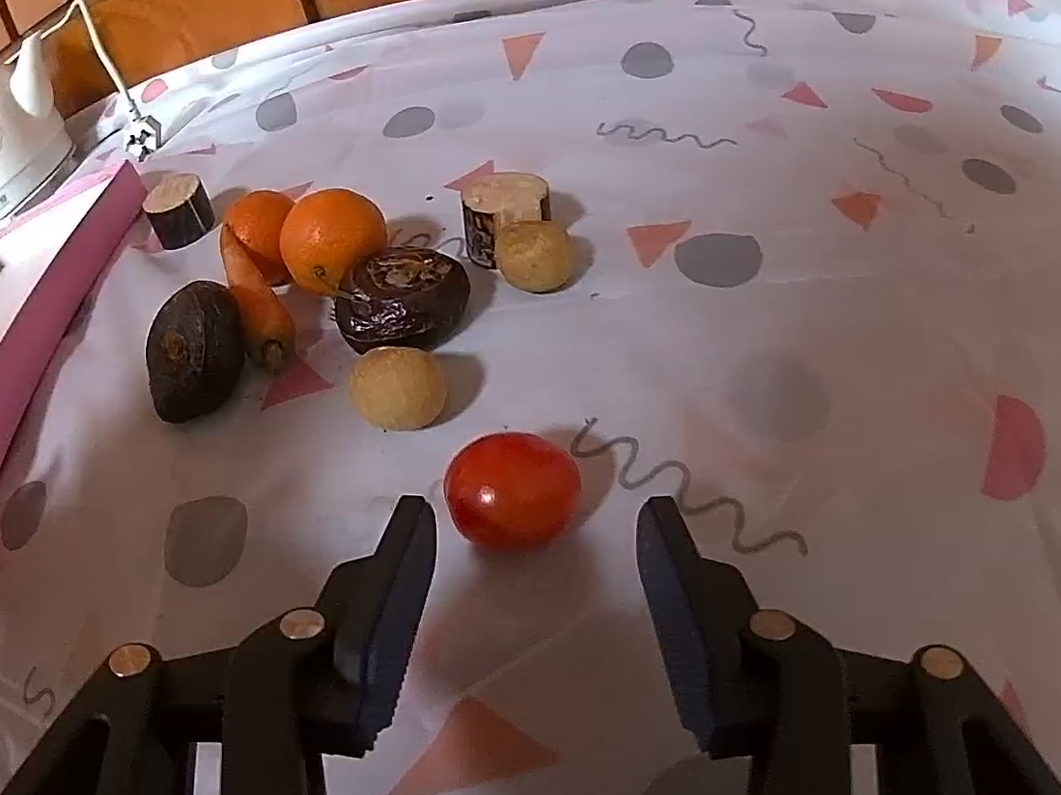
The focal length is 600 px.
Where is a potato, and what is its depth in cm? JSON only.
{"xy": [394, 386], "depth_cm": 15.8}
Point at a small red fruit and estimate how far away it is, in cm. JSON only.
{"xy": [512, 490], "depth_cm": 12.6}
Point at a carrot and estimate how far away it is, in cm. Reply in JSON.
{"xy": [265, 320], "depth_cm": 19.0}
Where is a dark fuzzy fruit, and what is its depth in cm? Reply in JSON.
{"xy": [196, 351], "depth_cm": 17.1}
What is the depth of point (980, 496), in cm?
11.9
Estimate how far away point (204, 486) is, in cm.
16.1
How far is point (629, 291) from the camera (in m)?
0.19
